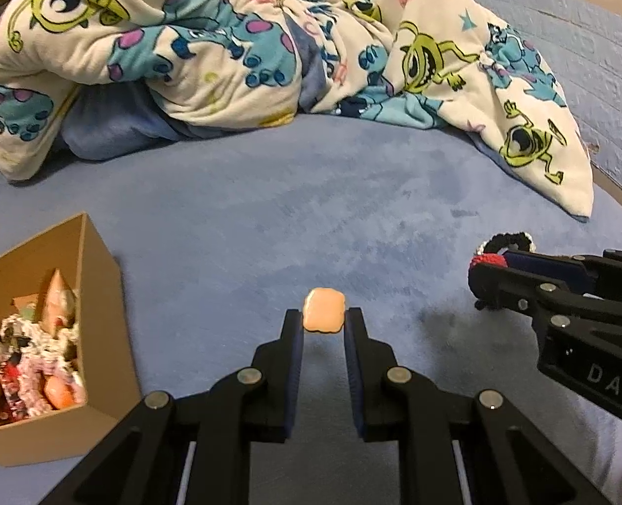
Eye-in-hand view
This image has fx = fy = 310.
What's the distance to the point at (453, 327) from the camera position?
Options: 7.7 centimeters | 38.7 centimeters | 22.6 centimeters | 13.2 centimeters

22.6 centimeters

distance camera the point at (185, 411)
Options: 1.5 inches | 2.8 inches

2.8 inches

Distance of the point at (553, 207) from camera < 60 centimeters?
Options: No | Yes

Yes

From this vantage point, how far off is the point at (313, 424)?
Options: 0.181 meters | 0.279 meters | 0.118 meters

0.181 meters

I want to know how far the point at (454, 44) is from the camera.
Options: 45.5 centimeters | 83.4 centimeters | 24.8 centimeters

45.5 centimeters

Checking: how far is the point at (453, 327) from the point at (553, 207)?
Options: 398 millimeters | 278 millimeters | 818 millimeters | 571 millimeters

278 millimeters

